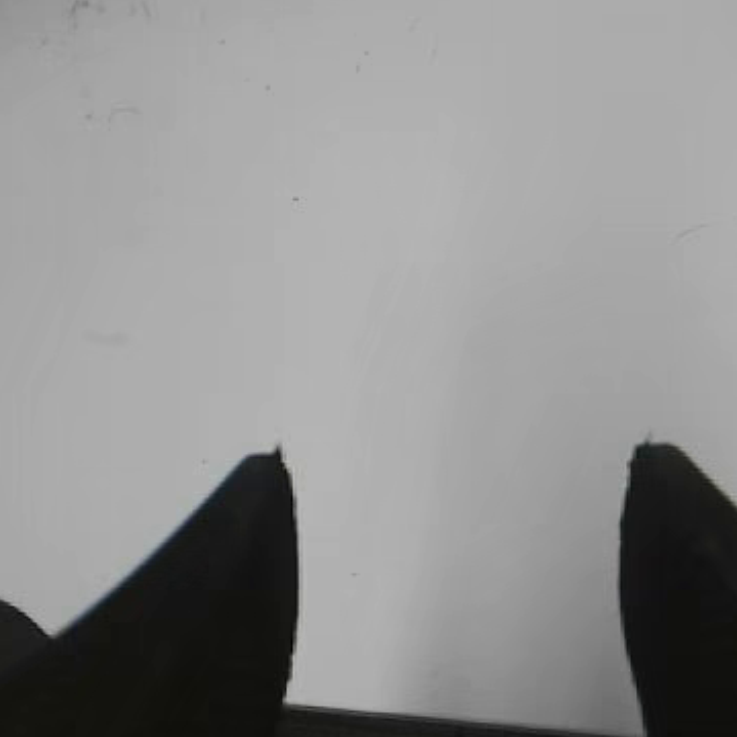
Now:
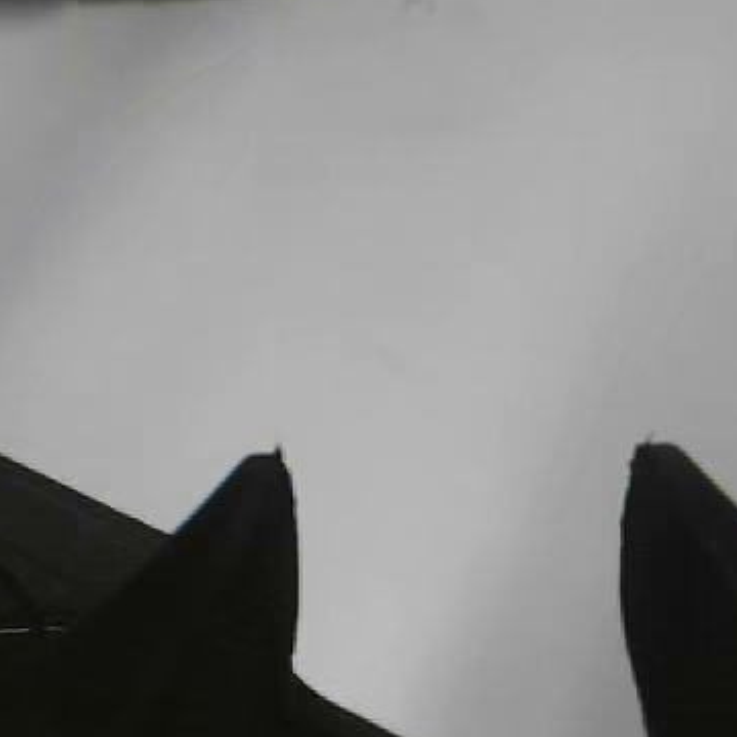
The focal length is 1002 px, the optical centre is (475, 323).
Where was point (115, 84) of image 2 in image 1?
out of view
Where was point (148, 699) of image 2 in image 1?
on the gripper
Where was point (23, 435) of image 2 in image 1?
out of view
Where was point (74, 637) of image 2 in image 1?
on the gripper
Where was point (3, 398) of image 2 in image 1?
out of view
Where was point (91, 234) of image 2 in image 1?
out of view
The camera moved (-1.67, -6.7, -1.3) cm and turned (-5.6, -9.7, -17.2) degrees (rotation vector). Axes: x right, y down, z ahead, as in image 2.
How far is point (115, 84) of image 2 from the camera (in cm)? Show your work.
Same point in image 1: out of view, so can't triangulate
Estimated depth ≈ 43.8 cm
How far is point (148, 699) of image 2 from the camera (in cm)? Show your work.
Same point in image 1: it moves with the camera, so can't triangulate
Estimated depth ≈ 7.0 cm
